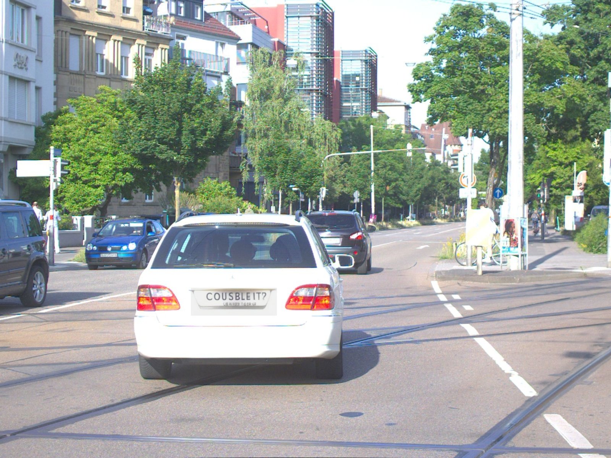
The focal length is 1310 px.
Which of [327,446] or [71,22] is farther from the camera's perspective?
[71,22]

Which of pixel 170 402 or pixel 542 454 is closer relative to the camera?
pixel 542 454

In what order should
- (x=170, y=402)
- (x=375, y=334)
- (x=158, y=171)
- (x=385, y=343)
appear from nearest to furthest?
(x=170, y=402) < (x=385, y=343) < (x=375, y=334) < (x=158, y=171)

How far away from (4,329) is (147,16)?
62.1 metres

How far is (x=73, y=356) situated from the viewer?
1381 centimetres

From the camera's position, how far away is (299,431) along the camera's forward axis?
9.12m

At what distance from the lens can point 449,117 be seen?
5638cm

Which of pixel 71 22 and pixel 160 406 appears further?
pixel 71 22

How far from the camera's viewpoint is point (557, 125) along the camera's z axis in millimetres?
63931

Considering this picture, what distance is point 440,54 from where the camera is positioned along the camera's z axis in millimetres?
55567

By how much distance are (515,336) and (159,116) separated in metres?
34.7

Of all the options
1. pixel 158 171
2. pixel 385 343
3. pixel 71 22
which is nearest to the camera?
pixel 385 343

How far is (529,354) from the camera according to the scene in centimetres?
1444

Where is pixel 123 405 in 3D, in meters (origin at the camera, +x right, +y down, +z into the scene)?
(-1.44, 1.39, 10.32)

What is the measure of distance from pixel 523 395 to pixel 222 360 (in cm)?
270

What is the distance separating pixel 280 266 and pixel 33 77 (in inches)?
1923

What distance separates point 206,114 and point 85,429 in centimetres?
4222

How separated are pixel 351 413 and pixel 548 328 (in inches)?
335

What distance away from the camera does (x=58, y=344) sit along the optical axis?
593 inches

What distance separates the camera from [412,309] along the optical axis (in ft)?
69.8

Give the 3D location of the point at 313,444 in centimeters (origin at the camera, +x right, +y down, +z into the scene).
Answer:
(6, 143, 873)

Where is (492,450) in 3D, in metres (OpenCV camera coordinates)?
(1.22, 1.44, 8.56)

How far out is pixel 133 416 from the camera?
9862 millimetres
